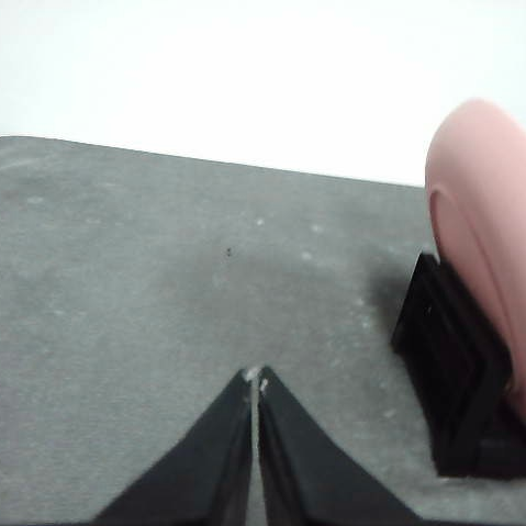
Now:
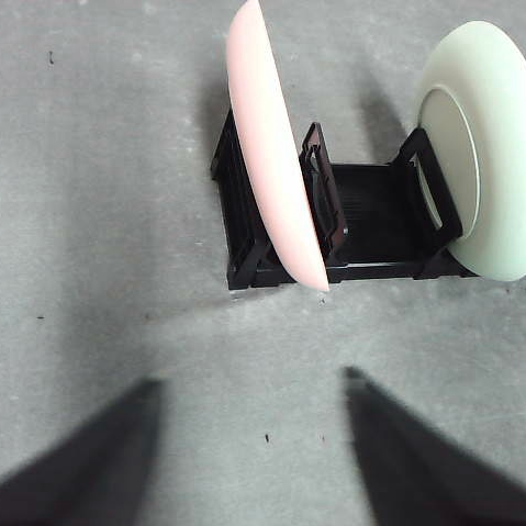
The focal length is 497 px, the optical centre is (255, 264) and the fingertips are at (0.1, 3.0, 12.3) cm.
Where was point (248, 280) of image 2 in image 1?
[468, 460]
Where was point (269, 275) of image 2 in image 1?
[500, 454]
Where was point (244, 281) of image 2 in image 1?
[461, 461]
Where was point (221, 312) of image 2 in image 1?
[434, 501]
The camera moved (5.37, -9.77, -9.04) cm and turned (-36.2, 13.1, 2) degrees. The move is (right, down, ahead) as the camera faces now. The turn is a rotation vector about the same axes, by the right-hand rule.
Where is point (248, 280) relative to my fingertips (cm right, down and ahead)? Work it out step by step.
Same point in image 1: (468, 460)
Lens distortion: small
With the camera's turn undone = (468, 460) rotated by (36.2, -13.1, -2) degrees = (336, 126)
Shift in y = 126 − 280 = -154 px
Pixels from centre = 126 − 264 = -138 px
Depth = (focal length × move down − pixels from centre × move ahead) / shift = (497 × (-9.77) − (-138) × (-9.04)) / (-154) = (-4855.69 − 1247.52) / (-154) = -6103.21 / (-154) = 39.6 cm
Right of the camera = (x − centre x) × depth / focal length = (248 − 255) × 39.6 / 497 = -0.6 cm
Down from the camera = (y − centre y) × depth / focal length = (280 − 264) × 39.6 / 497 = 1.3 cm
From the fingertips = (right, down, depth) − fingertips = (-0.6, 1.3, 39.6) − (0.1, 3.0, 12.3) = (-0.7, -1.7, 27.3) cm
Between the fingers? no
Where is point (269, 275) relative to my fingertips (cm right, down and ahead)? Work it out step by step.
Same point in image 1: (500, 454)
Lens distortion: small
With the camera's turn undone = (500, 454) rotated by (36.2, -13.1, -2) degrees = (364, 119)
Shift in y = 119 − 275 = -156 px
Pixels from centre = 119 − 264 = -145 px
Depth = (focal length × move down − pixels from centre × move ahead) / shift = (497 × (-9.77) − (-145) × (-9.04)) / (-156) = (-4855.69 − 1310.8) / (-156) = -6166.49 / (-156) = 39.5 cm
Right of the camera = (x − centre x) × depth / focal length = (269 − 255) × 39.5 / 497 = 1.1 cm
Down from the camera = (y − centre y) × depth / focal length = (275 − 264) × 39.5 / 497 = 0.9 cm
From the fingertips = (right, down, depth) − fingertips = (1.1, 0.9, 39.5) − (0.1, 3.0, 12.3) = (1.0, -2.1, 27.2) cm
Between the fingers? no
